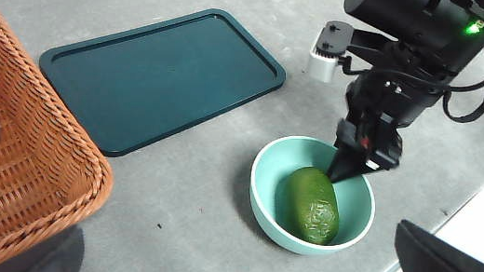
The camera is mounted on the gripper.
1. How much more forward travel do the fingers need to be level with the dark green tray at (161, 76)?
That'd be 38.6cm.
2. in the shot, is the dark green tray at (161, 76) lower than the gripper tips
No.
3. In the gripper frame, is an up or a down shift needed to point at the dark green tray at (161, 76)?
Move the gripper down.
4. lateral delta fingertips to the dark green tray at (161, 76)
Approximately 9.6cm left.
